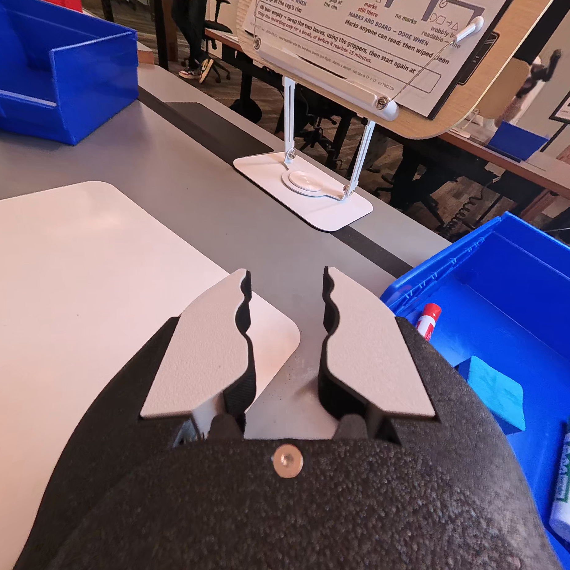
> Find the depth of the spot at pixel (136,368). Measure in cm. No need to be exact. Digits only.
7
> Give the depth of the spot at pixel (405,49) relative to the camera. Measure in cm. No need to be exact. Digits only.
25
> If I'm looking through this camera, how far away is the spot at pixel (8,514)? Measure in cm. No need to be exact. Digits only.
12
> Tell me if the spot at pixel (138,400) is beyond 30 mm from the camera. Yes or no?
Yes
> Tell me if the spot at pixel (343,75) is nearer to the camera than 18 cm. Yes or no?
No
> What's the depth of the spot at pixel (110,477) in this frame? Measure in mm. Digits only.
51
